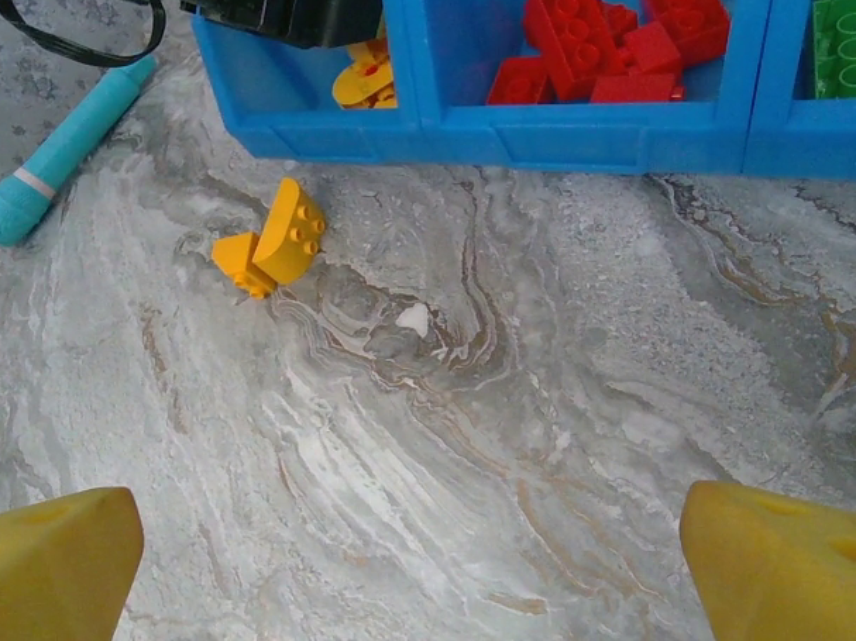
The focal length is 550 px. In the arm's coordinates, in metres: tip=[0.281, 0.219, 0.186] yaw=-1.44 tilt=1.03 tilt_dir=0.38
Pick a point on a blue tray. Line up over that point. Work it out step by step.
Blue tray: pixel (801, 134)
Going straight down, the gripper lands at: (573, 579)
Gap right in the image ≈ 0.124 m
Gap up in the image ≈ 0.149 m
Image right, in the arm's axes = (cos(yaw), sin(yaw)) = (cos(-1.44), sin(-1.44)) = (0.130, -0.991)
Image up, in the arm's axes = (-sin(yaw), cos(yaw)) = (0.991, 0.130)
Move = gap right × image right + gap up × image up = 0.124 × (0.130, -0.991) + 0.149 × (0.991, 0.130) = (0.164, -0.104) m
Target = tip + move = (0.281, 0.219) + (0.164, -0.104) = (0.445, 0.115) m
Distance to move = √(0.164² + (-0.104)²) = 0.194 m
Lined up already (within 0.02 m)? 0.194 ≥ 0.02, so no
